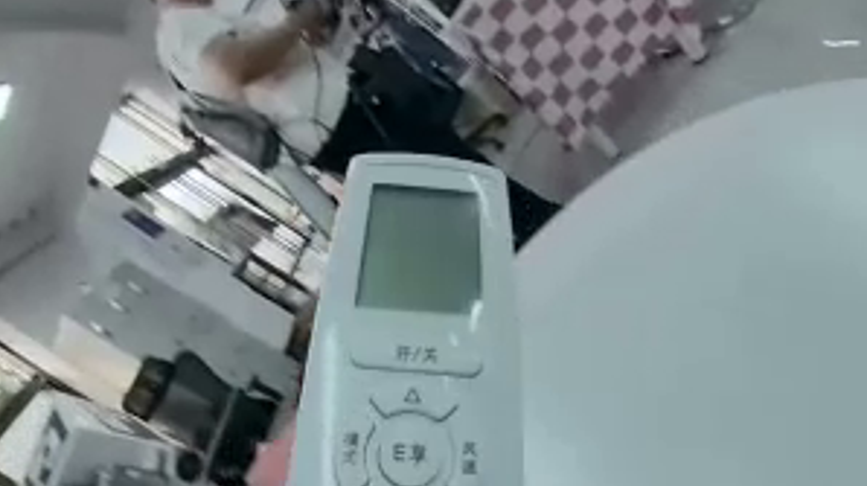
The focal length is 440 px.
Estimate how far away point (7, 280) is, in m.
2.725
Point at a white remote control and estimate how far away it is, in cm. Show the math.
Position in the image: (400, 429)
Edge pixels: (293, 452), (522, 458)
Size in pixels = sqrt((522 - 293)^2 + (458 - 452)^2) = 229 px
Physical size: about 5.1 cm
Depth = focal length * physical size / size in pixels = 440 * 5.1 / 229 = 9.8 cm
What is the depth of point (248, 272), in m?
4.714
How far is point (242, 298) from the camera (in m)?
4.059
